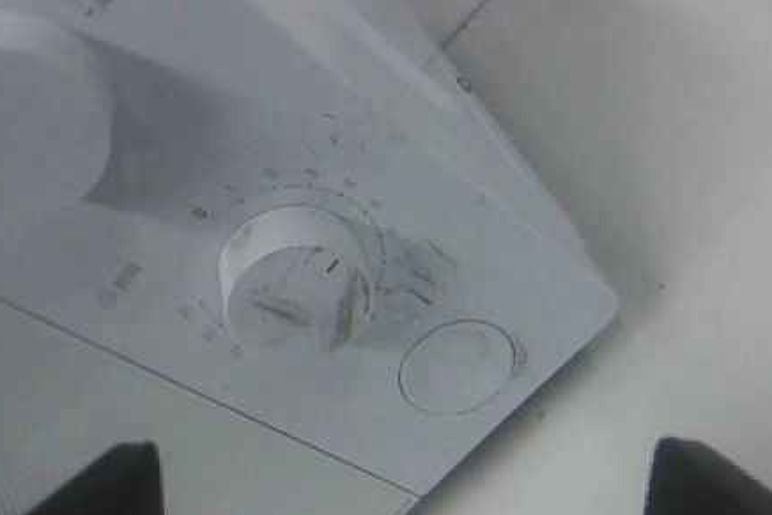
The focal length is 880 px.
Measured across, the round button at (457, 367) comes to 1.4 inches.
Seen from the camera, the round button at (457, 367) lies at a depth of 10.3 inches.
